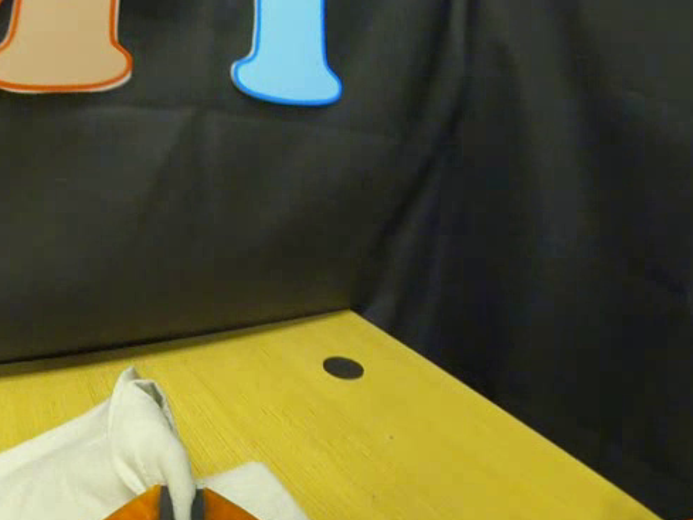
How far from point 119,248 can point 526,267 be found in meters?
0.70

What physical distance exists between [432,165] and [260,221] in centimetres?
35.0

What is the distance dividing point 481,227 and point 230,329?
1.612ft

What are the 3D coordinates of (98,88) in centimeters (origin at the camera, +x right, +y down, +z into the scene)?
(-20.1, -17.9, 32.9)

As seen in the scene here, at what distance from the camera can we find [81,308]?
41.0 cm

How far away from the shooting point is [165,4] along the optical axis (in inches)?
13.16

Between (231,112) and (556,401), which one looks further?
(556,401)

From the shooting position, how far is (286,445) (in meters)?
0.40

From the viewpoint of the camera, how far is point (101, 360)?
1.460 feet

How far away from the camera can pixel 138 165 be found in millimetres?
384

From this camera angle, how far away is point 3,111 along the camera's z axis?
277 millimetres

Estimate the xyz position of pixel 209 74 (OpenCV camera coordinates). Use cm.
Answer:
(-11.8, -20.9, 39.7)

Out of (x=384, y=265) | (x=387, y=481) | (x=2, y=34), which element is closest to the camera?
(x=2, y=34)

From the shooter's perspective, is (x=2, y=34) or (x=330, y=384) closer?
(x=2, y=34)

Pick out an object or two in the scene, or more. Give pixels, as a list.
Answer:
- trousers [142, 441]

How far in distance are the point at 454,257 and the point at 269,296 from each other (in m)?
0.40

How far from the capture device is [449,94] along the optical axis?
0.67 metres

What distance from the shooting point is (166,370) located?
46.3 cm
